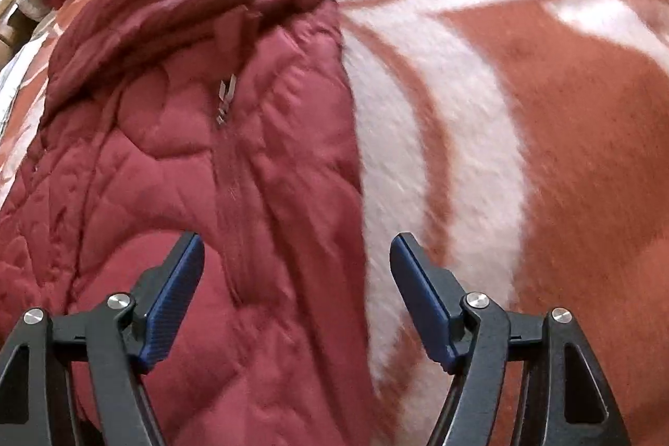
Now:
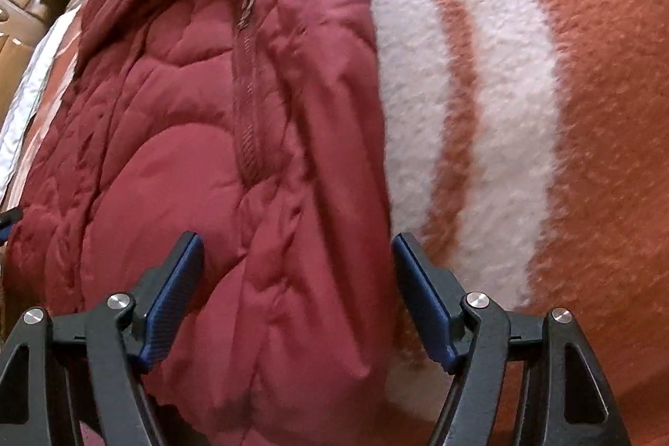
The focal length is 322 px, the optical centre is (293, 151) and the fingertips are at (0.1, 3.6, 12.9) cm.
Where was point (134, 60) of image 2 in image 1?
[106, 134]
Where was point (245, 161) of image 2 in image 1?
[234, 283]
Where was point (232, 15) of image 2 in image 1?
[210, 105]
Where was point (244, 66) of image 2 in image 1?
[225, 173]
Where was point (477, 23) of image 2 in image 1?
[455, 148]
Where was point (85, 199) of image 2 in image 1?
[64, 279]
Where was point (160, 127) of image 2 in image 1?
[143, 229]
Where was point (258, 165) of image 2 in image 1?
[248, 289]
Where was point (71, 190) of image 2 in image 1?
[47, 262]
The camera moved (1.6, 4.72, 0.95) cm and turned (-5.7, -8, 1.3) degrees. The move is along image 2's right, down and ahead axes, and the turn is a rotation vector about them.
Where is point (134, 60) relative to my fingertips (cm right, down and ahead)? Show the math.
Same point in image 1: (106, 134)
Lens distortion: too large to triangulate
Estimated depth ≈ 27.1 cm
Right of the camera ≈ -15.2 cm
Down from the camera ≈ -8.6 cm
From the fingertips = (right, down, depth) − fingertips = (-15.2, -8.6, 27.1) − (0.1, 3.6, 12.9) = (-15.3, -12.2, 14.2) cm
Is that point where the fingertips would close? no
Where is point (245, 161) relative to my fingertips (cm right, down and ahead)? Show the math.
Same point in image 1: (234, 283)
Lens distortion: too large to triangulate
Estimated depth ≈ 15.1 cm
Right of the camera = (x − centre x) × depth ÷ focal length = (245 − 293) × 15.1 ÷ 322 = -2.3 cm
Down from the camera = (y − centre y) × depth ÷ focal length = (161 − 151) × 15.1 ÷ 322 = 0.5 cm
From the fingertips = (right, down, depth) − fingertips = (-2.3, 0.5, 15.1) − (0.1, 3.6, 12.9) = (-2.4, -3.1, 2.2) cm
Is that point where the fingertips would close? no
